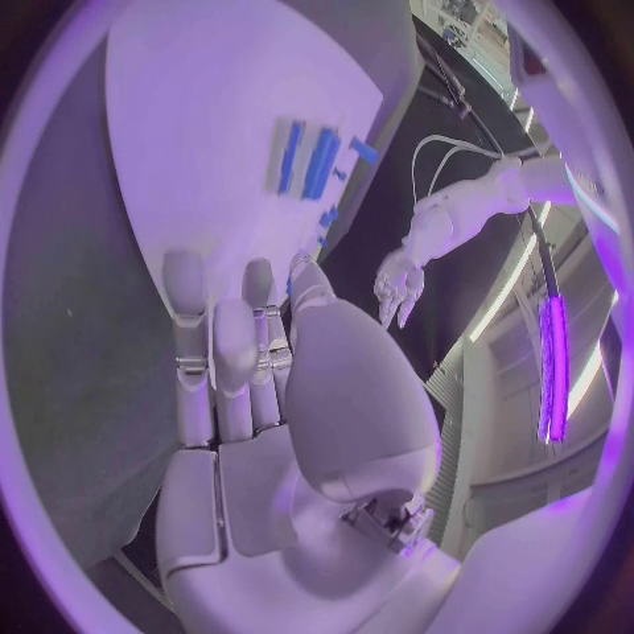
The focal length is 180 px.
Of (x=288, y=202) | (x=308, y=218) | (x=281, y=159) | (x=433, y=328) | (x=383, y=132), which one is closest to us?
(x=281, y=159)

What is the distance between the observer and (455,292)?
33.84 inches

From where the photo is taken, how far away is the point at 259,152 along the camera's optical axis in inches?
4.19

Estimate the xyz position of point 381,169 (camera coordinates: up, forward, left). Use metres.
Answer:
(0.488, 0.615, -0.293)

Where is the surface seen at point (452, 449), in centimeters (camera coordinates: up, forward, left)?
(-85.1, 100.0, -112.7)

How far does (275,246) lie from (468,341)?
7.652ft

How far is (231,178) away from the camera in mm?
100

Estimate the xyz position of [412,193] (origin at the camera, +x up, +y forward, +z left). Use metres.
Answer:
(0.409, 0.606, -0.425)

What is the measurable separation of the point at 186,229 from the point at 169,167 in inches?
1.43

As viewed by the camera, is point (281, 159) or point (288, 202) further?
point (288, 202)

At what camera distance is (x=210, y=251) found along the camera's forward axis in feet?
0.402

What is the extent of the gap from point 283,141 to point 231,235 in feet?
0.245

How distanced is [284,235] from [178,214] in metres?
0.157

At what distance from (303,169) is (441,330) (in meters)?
1.257

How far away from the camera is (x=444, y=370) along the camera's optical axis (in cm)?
128.3

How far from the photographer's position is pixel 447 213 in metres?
0.295

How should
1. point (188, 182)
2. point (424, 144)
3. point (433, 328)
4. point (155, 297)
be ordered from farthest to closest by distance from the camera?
1. point (433, 328)
2. point (424, 144)
3. point (155, 297)
4. point (188, 182)

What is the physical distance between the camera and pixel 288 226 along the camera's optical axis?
0.221 m

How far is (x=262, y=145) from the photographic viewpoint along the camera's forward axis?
0.104m

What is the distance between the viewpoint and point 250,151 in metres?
0.099

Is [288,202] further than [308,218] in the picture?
No

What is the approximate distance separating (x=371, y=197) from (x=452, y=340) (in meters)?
0.951

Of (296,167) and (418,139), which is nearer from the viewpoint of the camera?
(296,167)
